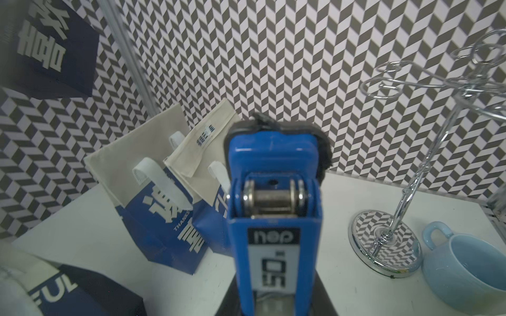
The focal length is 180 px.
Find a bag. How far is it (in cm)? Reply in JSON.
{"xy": [151, 202], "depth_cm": 28.4}
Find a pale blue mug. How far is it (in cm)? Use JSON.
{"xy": [461, 281], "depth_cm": 28.5}
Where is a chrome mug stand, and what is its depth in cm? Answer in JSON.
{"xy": [383, 241], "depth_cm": 38.4}
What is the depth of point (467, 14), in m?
0.319
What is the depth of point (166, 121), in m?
0.310
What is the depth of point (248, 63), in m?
0.496
